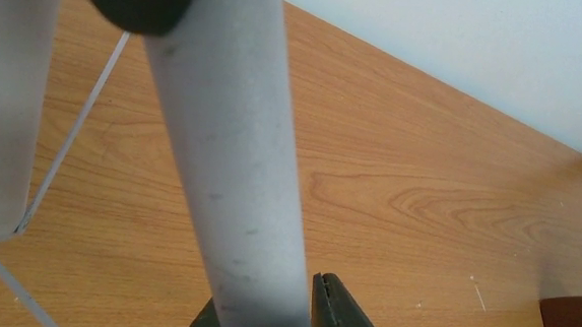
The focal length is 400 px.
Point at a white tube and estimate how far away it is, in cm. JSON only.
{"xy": [219, 66], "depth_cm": 3.6}
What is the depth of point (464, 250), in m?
0.396
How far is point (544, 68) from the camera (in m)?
0.526
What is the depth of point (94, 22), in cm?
26.8
